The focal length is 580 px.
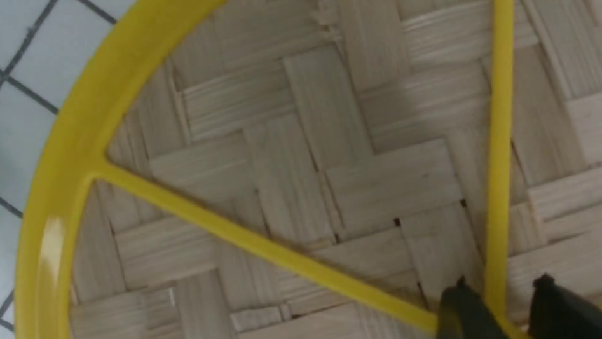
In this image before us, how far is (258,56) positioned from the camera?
0.459ft

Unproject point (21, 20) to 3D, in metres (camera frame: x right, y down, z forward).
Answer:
(-0.103, -0.055, 0.213)

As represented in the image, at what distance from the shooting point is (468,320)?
96 millimetres

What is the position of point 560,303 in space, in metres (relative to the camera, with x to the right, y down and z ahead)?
(0.045, 0.023, 0.101)

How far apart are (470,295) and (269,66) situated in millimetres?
70

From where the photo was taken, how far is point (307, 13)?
0.140m

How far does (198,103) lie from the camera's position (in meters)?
0.139

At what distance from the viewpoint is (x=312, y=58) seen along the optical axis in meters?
0.139

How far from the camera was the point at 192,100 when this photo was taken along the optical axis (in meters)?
0.140

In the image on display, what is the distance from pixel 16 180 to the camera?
8.41 inches

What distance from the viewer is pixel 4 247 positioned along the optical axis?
21.4 centimetres

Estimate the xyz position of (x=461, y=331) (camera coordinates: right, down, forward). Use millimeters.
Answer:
(26, 26, 93)

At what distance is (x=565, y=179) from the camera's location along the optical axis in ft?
0.442

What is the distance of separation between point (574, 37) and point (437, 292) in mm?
67
